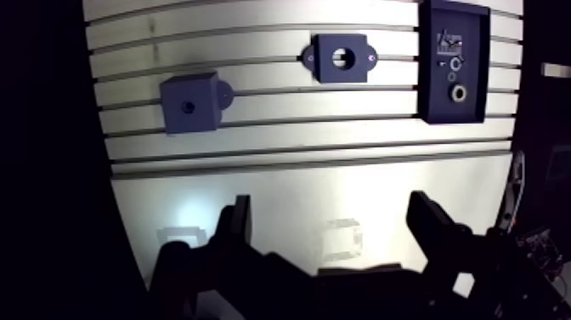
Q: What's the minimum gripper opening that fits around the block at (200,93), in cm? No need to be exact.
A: Around 8 cm, I'd say.
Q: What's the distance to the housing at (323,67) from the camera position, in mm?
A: Close to 465 mm.
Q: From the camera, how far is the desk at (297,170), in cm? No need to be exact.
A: 54 cm, roughly.
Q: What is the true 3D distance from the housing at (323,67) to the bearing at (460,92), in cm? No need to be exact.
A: I get 26 cm.
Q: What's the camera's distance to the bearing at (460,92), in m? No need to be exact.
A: It's about 0.50 m away.
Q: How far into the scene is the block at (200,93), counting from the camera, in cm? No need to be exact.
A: That's 43 cm.
